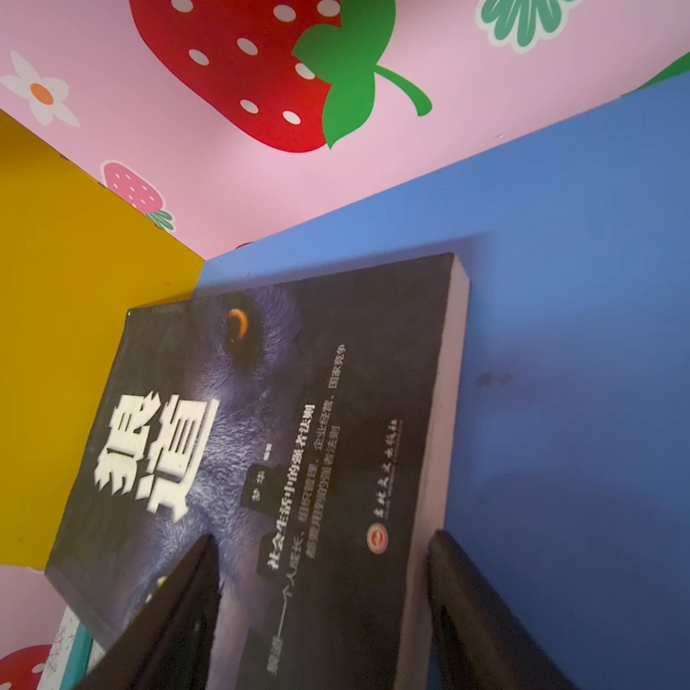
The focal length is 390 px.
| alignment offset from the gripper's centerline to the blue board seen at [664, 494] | Right: 0.072 meters and up: 0.024 meters. |
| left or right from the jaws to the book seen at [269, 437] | Left. |
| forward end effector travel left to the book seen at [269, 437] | 0.046 meters. |
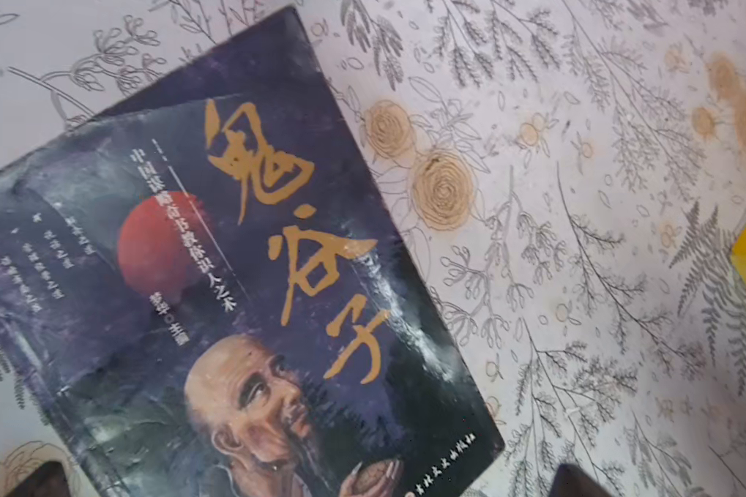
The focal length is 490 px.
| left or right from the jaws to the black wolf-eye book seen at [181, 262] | Left. |
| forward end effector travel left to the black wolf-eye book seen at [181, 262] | 0.098 meters. |
